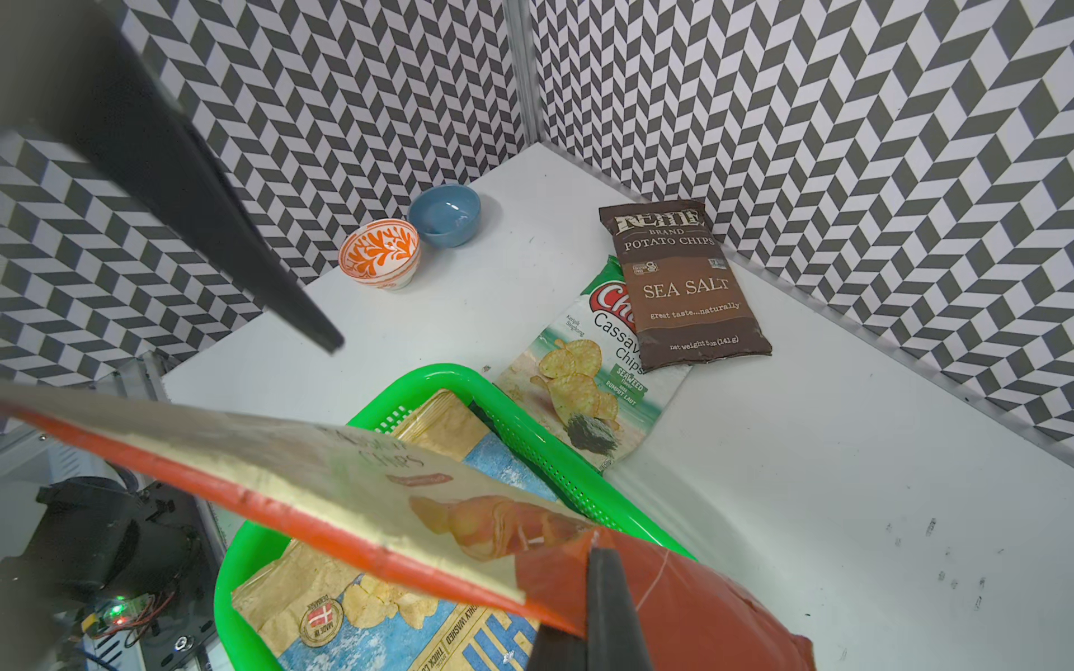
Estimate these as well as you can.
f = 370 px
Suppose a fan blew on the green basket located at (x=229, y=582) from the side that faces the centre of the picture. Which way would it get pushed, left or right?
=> left
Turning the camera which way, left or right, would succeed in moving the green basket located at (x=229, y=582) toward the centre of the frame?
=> left
